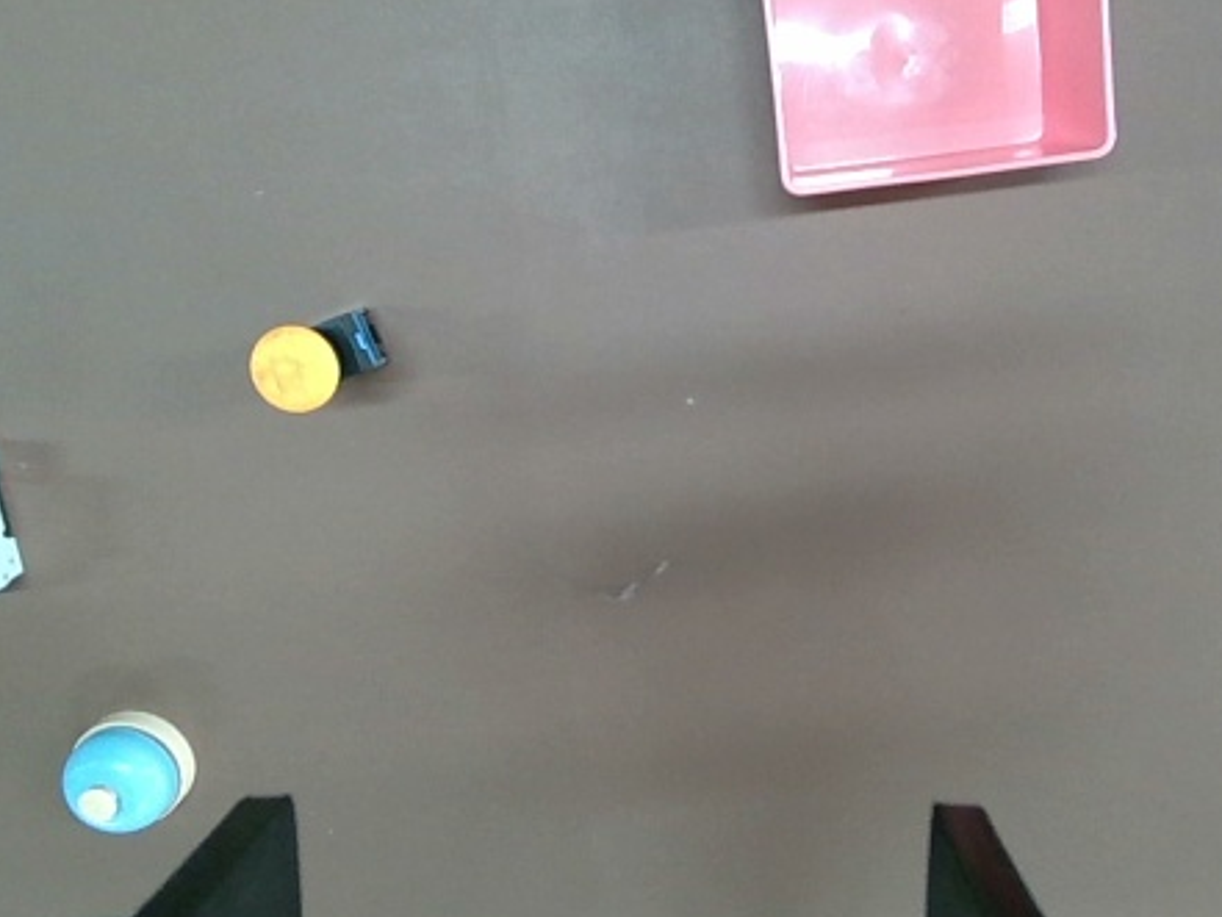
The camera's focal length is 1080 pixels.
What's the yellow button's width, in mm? 38 mm
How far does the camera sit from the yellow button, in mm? 471 mm
